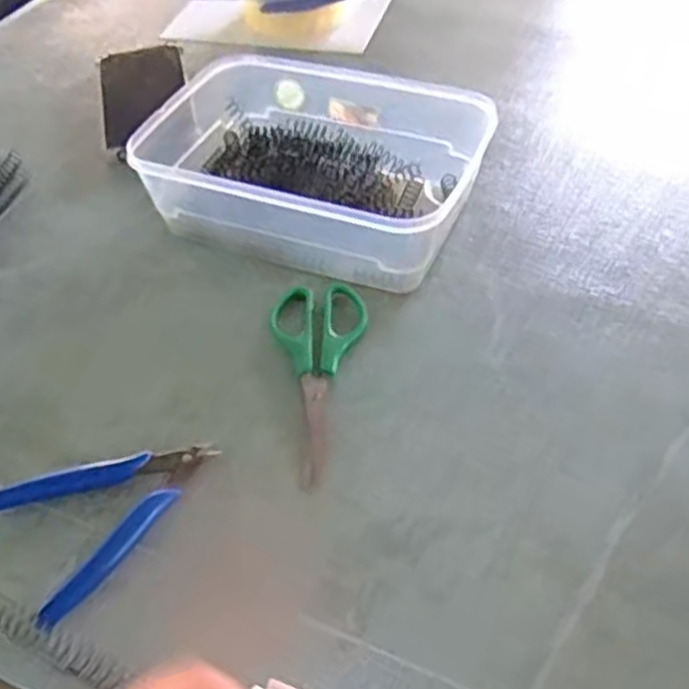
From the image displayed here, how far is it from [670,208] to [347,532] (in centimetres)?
35.0

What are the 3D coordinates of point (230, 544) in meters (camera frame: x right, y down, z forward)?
(-0.058, 0.103, 0.411)

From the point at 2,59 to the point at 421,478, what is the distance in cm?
65.6

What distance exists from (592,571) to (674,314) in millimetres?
194

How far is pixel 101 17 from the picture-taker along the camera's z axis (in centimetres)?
87.2

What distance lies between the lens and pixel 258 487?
0.434 meters

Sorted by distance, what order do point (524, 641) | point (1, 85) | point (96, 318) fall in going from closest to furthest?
point (524, 641), point (96, 318), point (1, 85)

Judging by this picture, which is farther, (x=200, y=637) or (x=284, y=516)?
(x=284, y=516)

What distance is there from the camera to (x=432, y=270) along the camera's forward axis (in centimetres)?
54.7

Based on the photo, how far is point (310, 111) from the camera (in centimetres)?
63.3

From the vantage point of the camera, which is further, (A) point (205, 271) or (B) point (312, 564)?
(A) point (205, 271)

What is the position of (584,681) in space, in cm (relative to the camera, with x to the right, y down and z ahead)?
(10.7, 15.0, 35.8)

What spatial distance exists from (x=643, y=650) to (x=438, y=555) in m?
0.102

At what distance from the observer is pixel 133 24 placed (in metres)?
0.868

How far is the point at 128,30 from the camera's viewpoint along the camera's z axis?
853mm

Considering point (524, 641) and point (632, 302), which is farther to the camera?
point (632, 302)

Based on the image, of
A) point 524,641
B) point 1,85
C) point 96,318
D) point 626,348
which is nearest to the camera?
point 524,641

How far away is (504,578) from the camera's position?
1.290 feet

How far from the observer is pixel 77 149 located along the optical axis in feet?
2.221

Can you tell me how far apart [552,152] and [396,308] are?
0.215 m

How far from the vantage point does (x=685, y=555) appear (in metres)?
0.392

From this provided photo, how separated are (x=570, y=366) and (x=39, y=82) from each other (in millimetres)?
571

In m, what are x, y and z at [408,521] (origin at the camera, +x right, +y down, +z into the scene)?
(0.033, 0.092, 0.417)
